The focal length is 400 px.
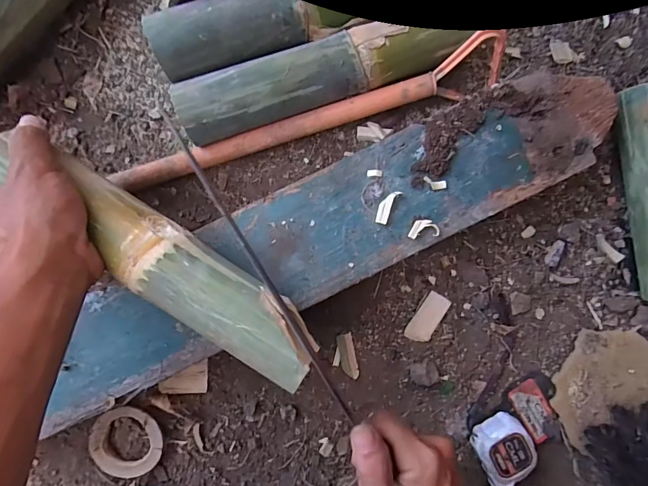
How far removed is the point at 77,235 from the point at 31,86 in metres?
0.24

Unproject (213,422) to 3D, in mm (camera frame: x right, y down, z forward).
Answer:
(-112, 185, 422)

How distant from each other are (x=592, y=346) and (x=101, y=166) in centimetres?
56.8

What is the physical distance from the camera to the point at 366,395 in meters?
0.43

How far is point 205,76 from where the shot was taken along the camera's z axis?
376 millimetres

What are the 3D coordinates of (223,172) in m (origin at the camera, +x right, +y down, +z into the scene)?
(-0.102, -0.073, 0.426)

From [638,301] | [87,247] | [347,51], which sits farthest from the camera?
[638,301]

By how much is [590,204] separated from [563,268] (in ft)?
0.26

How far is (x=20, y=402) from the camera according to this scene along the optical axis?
24.3cm

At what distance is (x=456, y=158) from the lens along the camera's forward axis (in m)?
0.37

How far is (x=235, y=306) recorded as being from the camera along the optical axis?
1.014ft

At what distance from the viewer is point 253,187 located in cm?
43.1

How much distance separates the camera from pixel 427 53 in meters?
0.38

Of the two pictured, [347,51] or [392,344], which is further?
[392,344]

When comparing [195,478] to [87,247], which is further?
[195,478]

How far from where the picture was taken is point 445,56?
376mm

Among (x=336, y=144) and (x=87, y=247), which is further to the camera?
(x=336, y=144)

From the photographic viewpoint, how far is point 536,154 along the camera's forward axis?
0.37 m

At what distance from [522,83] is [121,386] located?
0.47 metres

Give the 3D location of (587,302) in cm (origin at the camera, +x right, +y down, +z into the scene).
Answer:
(30.0, 6.8, 42.2)

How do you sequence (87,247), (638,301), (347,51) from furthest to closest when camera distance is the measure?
(638,301), (347,51), (87,247)

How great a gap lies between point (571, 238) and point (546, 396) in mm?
181

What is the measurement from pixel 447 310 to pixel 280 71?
0.969 feet
